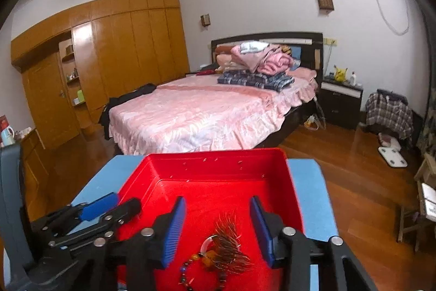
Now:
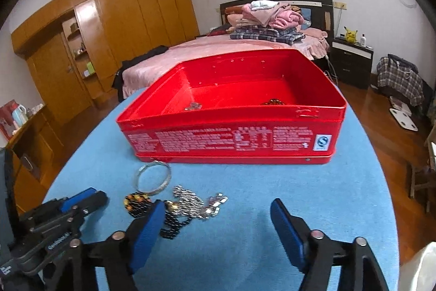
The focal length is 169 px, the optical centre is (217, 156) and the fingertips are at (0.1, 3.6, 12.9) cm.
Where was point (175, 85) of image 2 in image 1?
[148, 175]
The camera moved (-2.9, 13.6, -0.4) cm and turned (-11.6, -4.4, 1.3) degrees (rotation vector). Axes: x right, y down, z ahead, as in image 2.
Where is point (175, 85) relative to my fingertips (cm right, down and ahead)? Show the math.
Same point in image 1: (148, 175)
Lens distortion: too large to triangulate
Depth by eye ~ 30.6 cm
Right of the camera ~ -8.3 cm
Down from the camera ~ -14.1 cm
From the fingertips = (right, down, depth) - fingertips = (-8.3, -14.1, 30.6) - (0.1, 3.6, 12.9) = (-8.4, -17.7, 17.7) cm
Would the fingertips close on that exact spot? no
